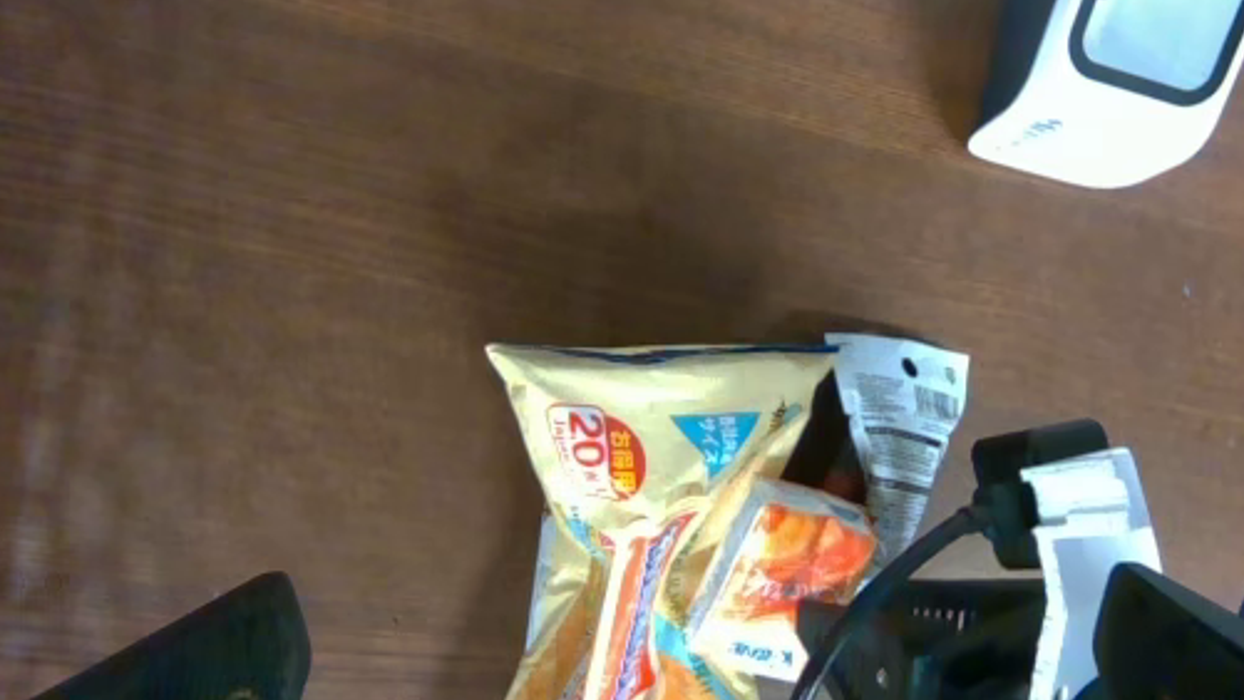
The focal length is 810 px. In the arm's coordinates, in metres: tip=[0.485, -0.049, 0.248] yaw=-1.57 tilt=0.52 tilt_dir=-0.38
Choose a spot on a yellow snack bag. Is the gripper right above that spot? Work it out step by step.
Yellow snack bag: pixel (664, 425)
Spot straight below the gripper: (592, 441)
Gap right in the picture ≈ 0.025 m
Gap up in the picture ≈ 0.004 m
Picture right, in the arm's axes = (cos(yaw), sin(yaw)) = (cos(-1.57), sin(-1.57)) = (0.001, -1.000)
Picture up, in the arm's axes = (-sin(yaw), cos(yaw)) = (1.000, 0.001)
Move = gap right · picture right + gap up · picture up = 0.025 · (0.001, -1.000) + 0.004 · (1.000, 0.001) = (0.004, -0.025) m
New position = tip + move = (0.485, -0.049) + (0.004, -0.025) = (0.489, -0.074) m
Distance to move = √(0.004² + (-0.025)²) = 0.025 m
Lined up (within 0.02 m)? 0.025 ≥ 0.02, so no
